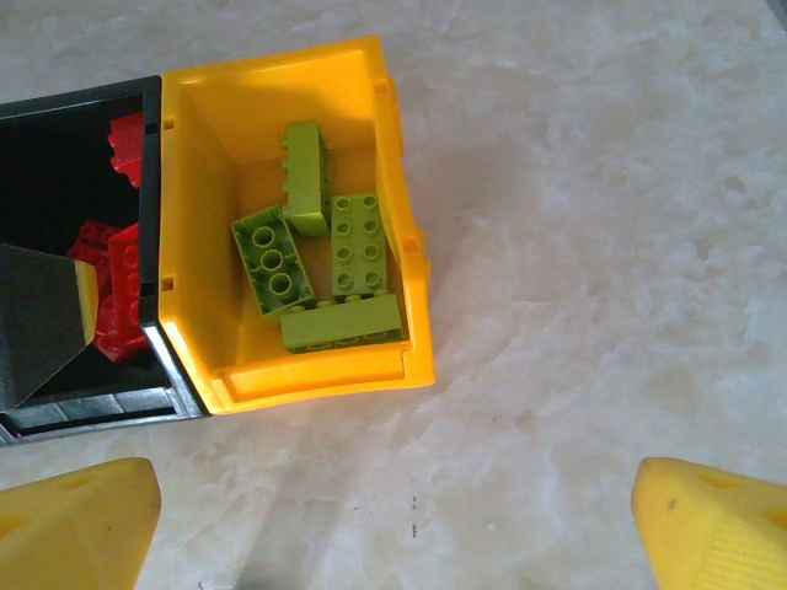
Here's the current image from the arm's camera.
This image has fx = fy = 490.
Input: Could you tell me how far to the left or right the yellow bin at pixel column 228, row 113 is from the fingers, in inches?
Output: 3.7in to the left to line up with the yellow bin at pixel column 228, row 113.
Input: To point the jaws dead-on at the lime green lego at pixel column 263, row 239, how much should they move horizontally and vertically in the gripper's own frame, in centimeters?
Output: The sideways and vertical offset from the gripper's axis to the lime green lego at pixel column 263, row 239 is 7.8cm to the left and 2.2cm down.
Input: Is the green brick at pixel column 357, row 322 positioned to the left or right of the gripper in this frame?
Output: For the green brick at pixel column 357, row 322, it's left.
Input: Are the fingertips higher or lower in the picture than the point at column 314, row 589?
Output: The fingertips are higher in the picture.
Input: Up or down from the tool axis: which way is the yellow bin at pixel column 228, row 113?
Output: In the end effector's frame, pointing straight at the yellow bin at pixel column 228, row 113 requires the gripper to move up.
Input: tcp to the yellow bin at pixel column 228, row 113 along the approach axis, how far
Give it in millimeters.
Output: Approximately 228mm.
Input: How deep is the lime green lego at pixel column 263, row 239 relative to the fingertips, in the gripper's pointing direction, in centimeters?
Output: About 21.1cm along the axis.
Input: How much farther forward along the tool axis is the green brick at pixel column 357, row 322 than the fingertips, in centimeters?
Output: Roughly 15.6cm ahead of the tips.
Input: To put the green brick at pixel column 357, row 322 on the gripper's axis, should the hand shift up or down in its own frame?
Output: To aim directly at the green brick at pixel column 357, row 322, the end effector must shift, in its own frame, down.
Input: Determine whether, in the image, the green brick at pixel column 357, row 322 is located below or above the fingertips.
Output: The green brick at pixel column 357, row 322 appears above the fingertips in the image.
